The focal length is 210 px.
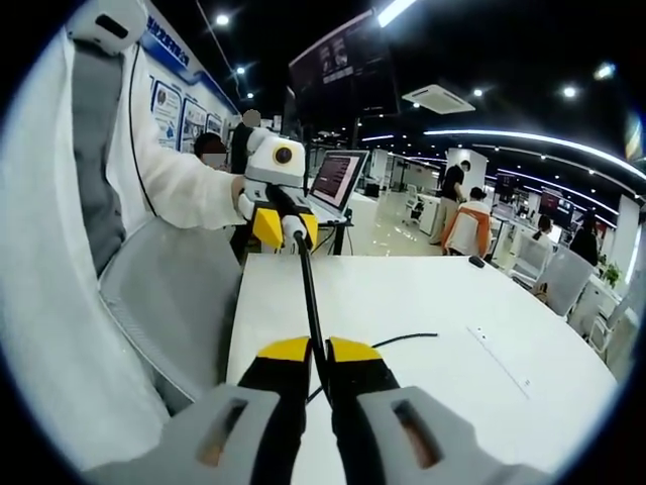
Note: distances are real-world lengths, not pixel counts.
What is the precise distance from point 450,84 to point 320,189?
2.876m

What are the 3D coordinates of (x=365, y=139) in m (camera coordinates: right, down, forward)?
(1.181, -2.887, 5.370)

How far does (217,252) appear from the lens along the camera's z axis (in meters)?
0.488

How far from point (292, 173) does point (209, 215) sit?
0.168 m

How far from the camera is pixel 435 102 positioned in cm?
255.2

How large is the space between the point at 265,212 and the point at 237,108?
4.709 m

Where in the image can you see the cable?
[311,294]

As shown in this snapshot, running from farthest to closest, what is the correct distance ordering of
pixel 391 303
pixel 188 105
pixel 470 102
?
pixel 470 102 → pixel 188 105 → pixel 391 303

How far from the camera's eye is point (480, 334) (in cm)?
41.3

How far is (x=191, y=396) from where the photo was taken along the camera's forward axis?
0.588 feet

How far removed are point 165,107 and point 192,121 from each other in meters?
0.725

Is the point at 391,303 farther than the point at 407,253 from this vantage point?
No

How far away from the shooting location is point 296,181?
0.286 meters

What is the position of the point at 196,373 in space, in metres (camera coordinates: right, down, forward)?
(-0.197, 0.202, 0.239)

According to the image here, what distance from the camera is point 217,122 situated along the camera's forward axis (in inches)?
113.60

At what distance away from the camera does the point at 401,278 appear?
0.680m

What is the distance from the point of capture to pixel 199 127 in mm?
2275

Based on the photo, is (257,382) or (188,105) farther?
(188,105)
